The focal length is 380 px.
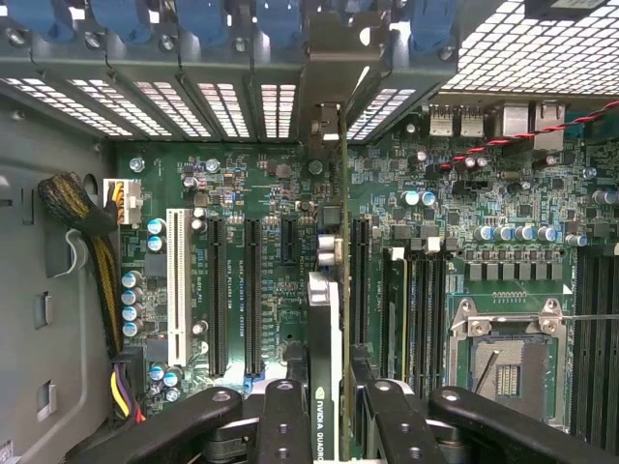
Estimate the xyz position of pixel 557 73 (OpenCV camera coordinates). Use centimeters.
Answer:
(11.2, -7.3, 17.0)

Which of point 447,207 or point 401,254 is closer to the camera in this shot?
point 401,254

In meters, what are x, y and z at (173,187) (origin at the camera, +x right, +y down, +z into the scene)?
(-0.077, -0.028, 0.218)

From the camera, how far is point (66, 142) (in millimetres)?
174

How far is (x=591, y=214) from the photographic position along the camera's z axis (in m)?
0.238

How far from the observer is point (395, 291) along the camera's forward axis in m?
0.215

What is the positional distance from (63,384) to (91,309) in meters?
0.038

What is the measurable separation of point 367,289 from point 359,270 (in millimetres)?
13

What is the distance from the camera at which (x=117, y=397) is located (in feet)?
0.611

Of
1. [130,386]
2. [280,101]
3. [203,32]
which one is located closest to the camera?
[203,32]

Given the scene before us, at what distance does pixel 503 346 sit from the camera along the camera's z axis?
0.235 metres

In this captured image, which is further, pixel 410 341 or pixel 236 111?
pixel 410 341

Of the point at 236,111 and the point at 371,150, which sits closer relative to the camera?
the point at 236,111

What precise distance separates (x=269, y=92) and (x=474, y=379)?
208 mm

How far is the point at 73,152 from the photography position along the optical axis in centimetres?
18.1

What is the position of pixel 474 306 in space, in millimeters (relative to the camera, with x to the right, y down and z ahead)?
(102, 43, 234)

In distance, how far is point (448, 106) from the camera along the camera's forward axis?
0.688ft

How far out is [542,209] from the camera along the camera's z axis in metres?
0.235

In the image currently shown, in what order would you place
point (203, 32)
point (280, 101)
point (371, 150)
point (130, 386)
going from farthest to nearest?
point (371, 150), point (130, 386), point (280, 101), point (203, 32)

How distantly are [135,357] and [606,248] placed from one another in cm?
28.1

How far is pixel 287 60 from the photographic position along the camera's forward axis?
4.38 inches

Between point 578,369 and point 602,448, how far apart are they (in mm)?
53

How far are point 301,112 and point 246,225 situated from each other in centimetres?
8.5
